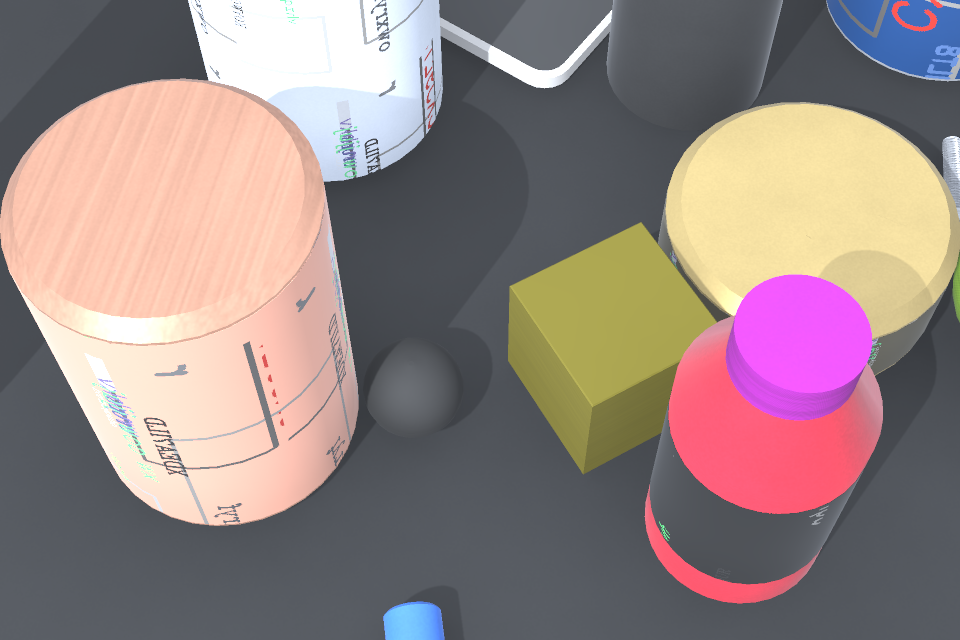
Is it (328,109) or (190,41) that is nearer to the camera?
(328,109)

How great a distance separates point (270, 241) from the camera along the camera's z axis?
1.051 ft

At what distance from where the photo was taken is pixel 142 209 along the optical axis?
12.79 inches

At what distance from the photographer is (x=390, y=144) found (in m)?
0.45

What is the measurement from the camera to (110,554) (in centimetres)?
40.0

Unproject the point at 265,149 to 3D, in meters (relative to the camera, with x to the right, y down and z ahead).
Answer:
(-0.050, -0.039, 0.333)

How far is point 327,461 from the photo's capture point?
40.0 centimetres

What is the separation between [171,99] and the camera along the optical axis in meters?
0.34

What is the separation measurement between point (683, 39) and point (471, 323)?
10.7 centimetres

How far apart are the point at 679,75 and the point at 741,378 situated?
160 millimetres

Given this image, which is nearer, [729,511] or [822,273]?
[729,511]

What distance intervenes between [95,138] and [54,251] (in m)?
0.03

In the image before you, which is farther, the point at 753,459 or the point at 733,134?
the point at 733,134

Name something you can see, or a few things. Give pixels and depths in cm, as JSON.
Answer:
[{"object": "can", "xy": [814, 216], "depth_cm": 41.4}]

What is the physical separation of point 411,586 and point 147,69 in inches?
8.12

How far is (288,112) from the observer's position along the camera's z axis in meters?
0.43

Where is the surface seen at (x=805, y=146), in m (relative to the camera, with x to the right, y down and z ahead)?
(0.096, -0.051, 0.427)

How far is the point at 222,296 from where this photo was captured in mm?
313
